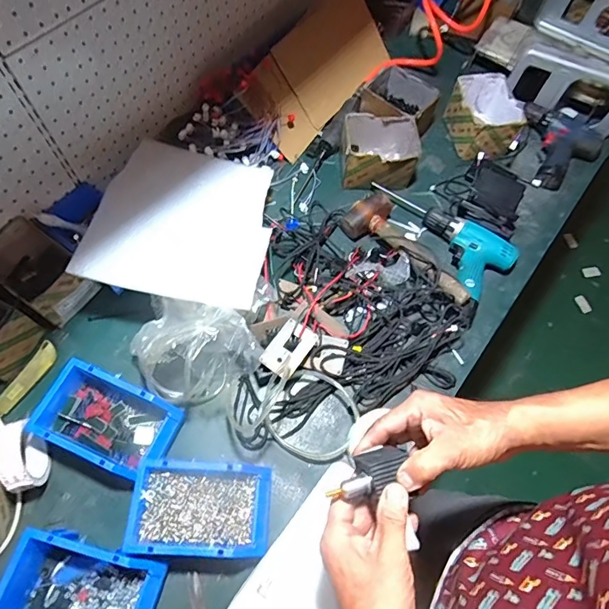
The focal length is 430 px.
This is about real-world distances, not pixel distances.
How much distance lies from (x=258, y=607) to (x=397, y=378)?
1.233 ft

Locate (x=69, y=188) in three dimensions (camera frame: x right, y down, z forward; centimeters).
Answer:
(-41.2, -20.3, 76.2)

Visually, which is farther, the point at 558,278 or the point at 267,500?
the point at 558,278

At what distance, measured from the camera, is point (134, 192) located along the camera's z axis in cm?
75.2

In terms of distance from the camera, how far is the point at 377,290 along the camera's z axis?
0.757 m

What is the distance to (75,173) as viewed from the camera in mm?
760

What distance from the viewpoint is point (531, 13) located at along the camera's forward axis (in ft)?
3.717

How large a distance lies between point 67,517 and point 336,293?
53.4 centimetres

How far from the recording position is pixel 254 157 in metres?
0.896

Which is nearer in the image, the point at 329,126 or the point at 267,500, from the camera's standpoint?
the point at 267,500

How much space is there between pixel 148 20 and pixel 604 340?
5.779ft

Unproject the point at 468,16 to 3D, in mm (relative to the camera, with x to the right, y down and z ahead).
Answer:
(428, -750, 1132)

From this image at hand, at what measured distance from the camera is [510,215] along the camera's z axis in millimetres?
827

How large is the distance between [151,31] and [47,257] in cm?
42.9

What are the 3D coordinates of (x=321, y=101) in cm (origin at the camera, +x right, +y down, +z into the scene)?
(4.5, -53.8, 115.0)

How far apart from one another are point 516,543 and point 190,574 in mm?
460

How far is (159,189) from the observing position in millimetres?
768

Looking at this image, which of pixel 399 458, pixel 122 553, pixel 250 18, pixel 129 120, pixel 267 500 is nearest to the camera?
pixel 399 458

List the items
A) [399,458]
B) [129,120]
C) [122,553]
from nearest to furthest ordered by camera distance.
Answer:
[399,458], [122,553], [129,120]

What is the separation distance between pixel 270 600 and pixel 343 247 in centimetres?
57.0

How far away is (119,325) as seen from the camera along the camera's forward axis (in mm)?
762

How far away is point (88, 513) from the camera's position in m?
0.637
